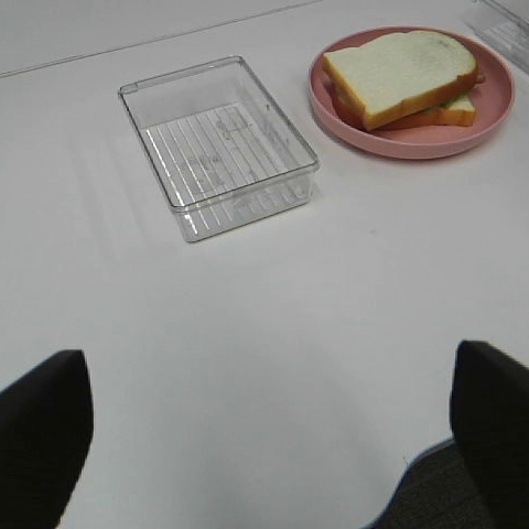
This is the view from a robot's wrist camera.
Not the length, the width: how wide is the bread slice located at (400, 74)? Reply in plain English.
The bread slice located at (400, 74) is roughly 13.6 centimeters across.
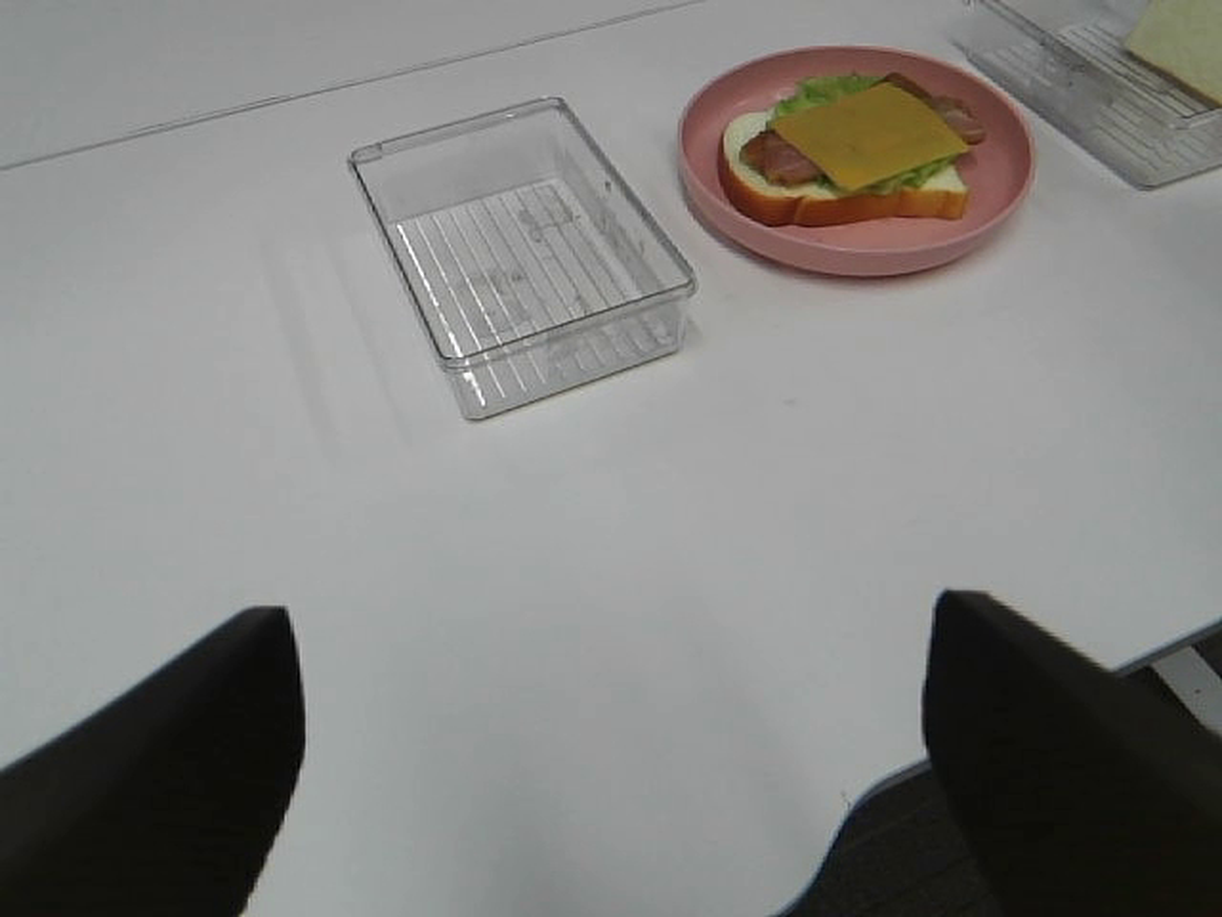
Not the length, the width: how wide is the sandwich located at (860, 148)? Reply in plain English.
The sandwich located at (860, 148) is roughly 15.6 centimeters across.
